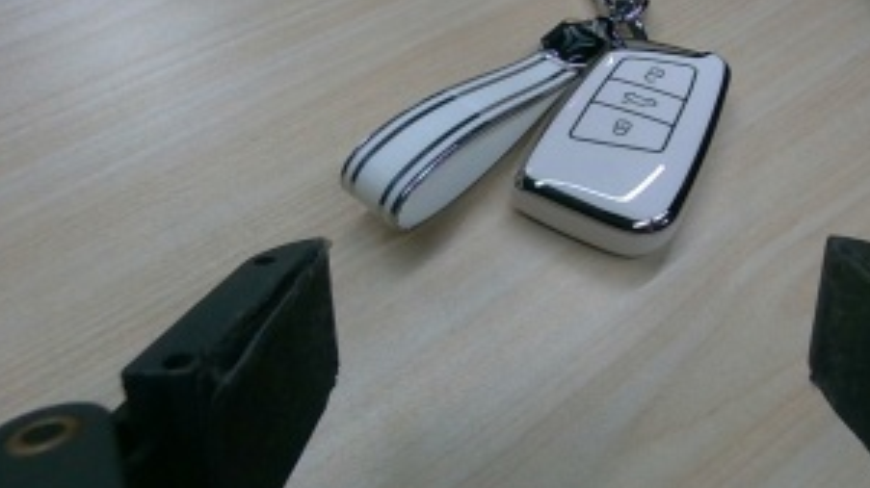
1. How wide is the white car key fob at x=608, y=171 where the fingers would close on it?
Probably around 0.038 m.
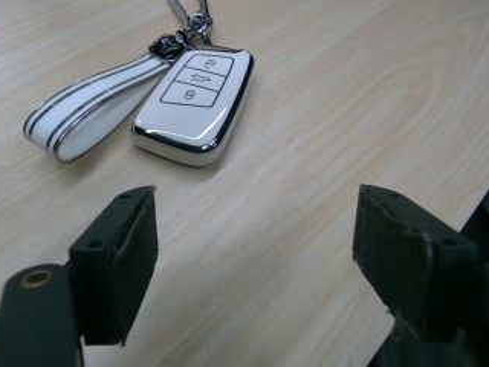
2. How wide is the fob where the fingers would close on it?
Probably around 0.039 m.
